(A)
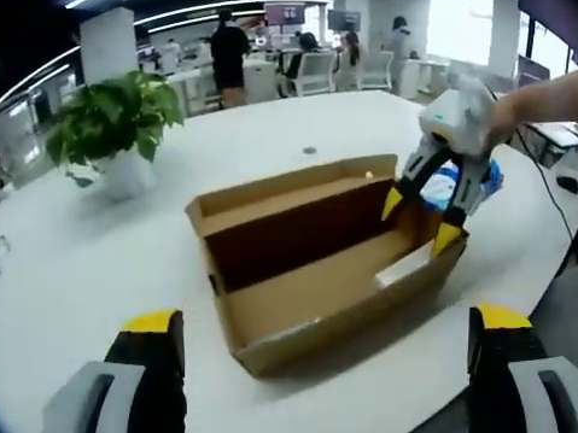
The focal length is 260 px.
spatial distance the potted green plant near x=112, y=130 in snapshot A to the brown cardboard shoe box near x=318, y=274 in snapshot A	0.47 m
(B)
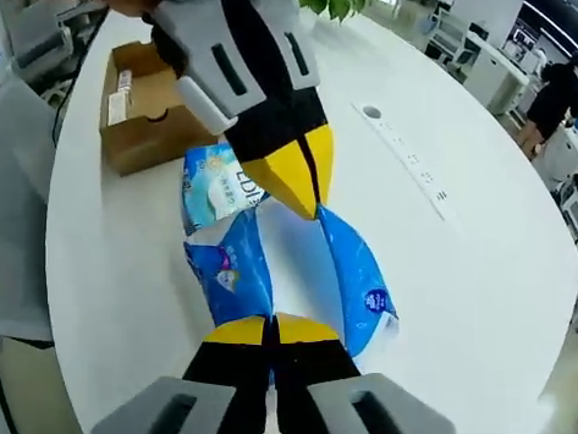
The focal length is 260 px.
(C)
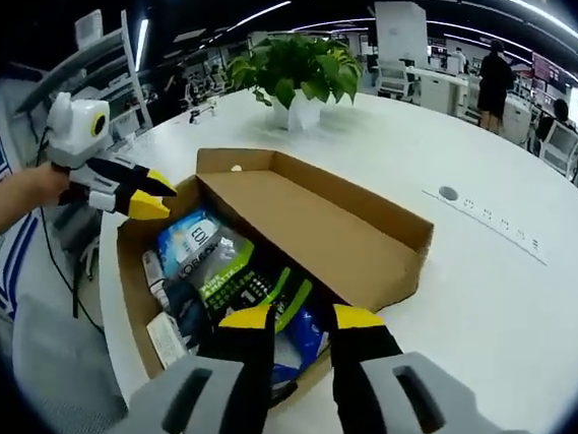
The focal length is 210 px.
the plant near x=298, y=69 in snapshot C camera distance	0.44 m
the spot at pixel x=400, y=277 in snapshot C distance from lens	0.17 m
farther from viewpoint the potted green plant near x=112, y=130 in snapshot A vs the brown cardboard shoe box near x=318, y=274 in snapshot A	the potted green plant
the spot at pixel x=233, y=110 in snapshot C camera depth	0.97 m
